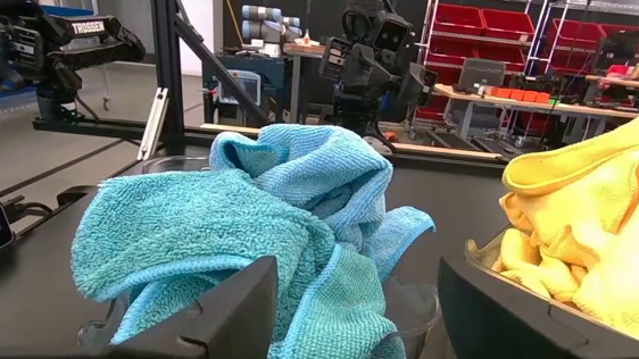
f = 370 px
Input: Please find the distance between the turquoise towel seen at (176, 227) and the gripper's fingertips.
Output: 0.124 meters
Input: the 3d offset from hand to the soft blue towel seen at (313, 164) in hand frame
Output: 0.018 meters to the left, then 0.003 meters up, then 0.118 meters forward
Input: Gripper needs to go left or right to reach the yellow cloth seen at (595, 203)?
Output: Right
Input: How much more must the gripper move forward for its fingers to be level with the yellow cloth?
Output: 0.154 meters
